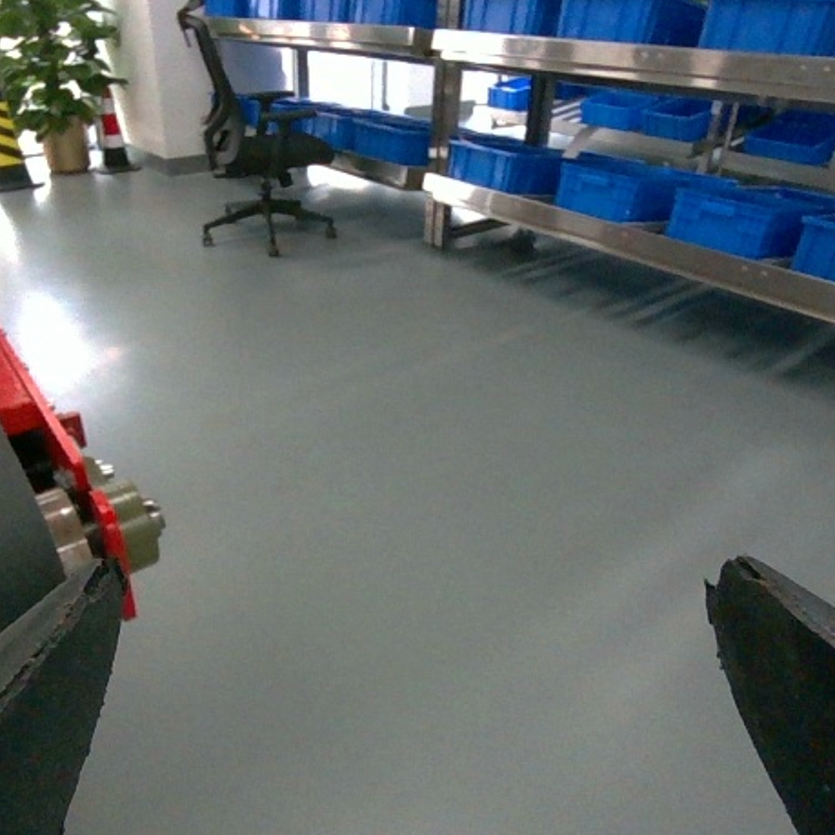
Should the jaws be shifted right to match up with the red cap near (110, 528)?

no

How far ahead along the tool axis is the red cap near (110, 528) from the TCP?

29.0cm

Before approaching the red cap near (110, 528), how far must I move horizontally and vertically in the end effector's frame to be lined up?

16.5cm to the left and 23.0cm down

